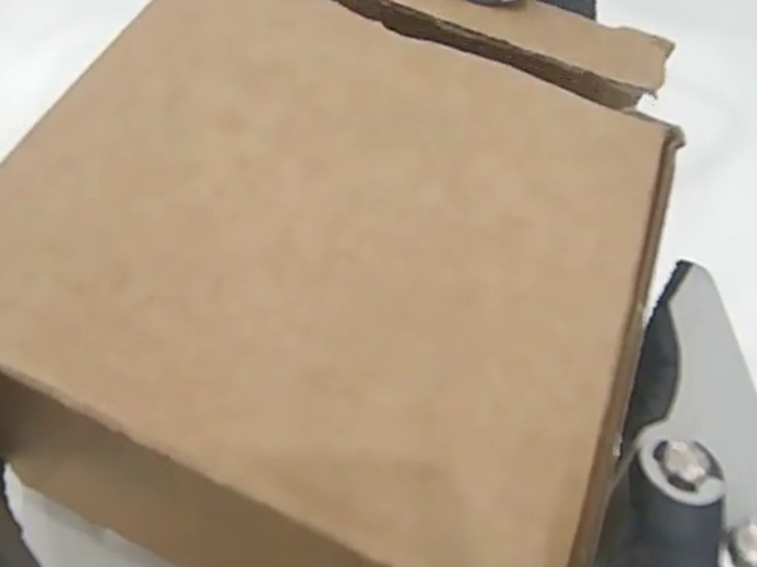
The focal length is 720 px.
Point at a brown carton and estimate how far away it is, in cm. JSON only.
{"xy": [208, 356], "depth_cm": 8.5}
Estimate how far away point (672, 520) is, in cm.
7.7
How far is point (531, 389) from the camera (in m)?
0.090
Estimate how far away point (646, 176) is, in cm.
10.8
